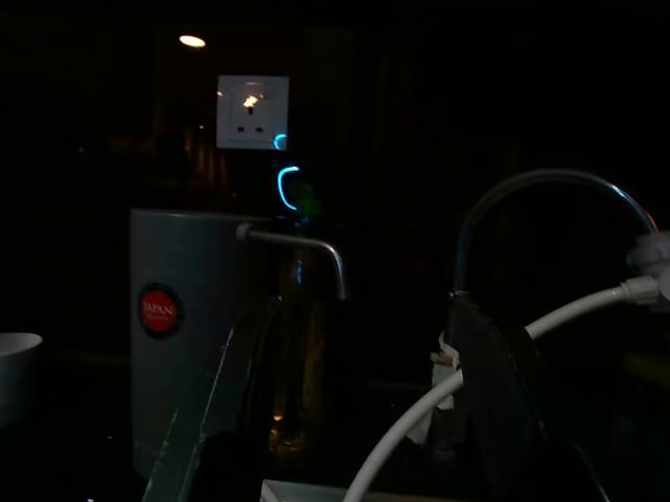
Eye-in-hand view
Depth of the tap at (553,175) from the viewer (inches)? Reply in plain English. Close to 14.3 in.
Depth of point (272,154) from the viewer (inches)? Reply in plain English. Close to 19.0 in.
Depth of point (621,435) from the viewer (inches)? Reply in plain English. Close to 17.5 in.
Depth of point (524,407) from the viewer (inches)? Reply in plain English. Close to 2.7 in.
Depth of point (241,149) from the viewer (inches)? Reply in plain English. Close to 19.1 in.
